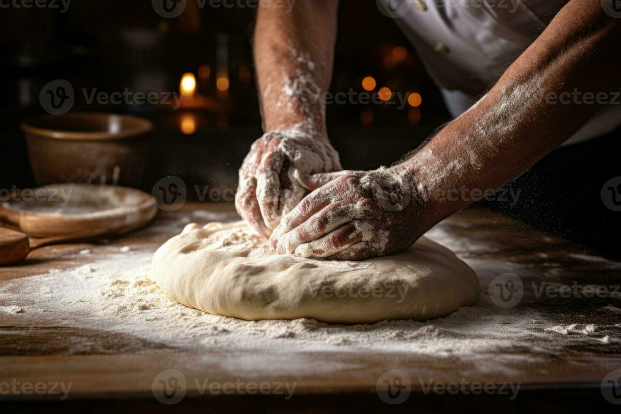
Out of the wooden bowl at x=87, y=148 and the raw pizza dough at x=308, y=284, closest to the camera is the raw pizza dough.
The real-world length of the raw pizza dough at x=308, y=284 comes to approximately 345 mm.
